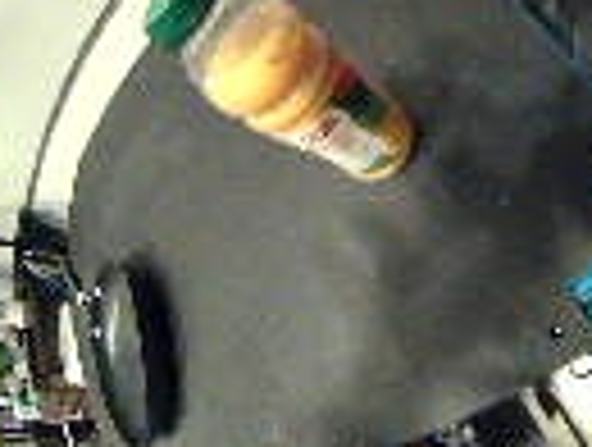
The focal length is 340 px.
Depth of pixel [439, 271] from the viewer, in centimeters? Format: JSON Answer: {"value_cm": 23}
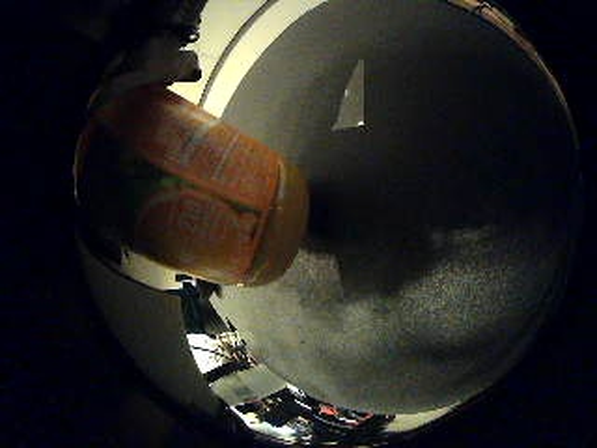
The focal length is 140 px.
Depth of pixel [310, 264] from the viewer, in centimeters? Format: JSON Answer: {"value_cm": 9}
